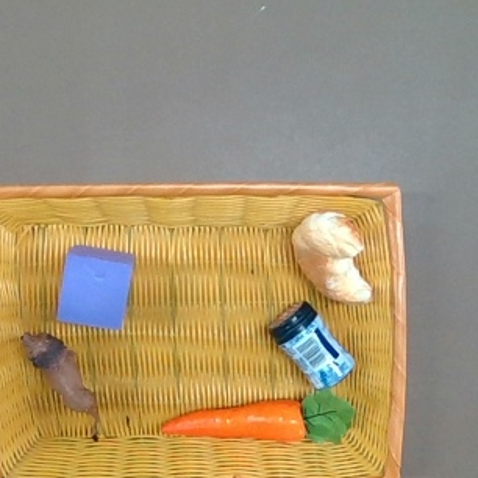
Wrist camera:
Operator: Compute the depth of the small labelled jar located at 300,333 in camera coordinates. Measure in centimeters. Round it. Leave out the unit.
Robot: 56
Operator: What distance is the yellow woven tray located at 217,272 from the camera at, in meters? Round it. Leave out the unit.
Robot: 0.60
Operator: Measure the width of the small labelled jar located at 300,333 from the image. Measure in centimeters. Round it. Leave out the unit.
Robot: 4
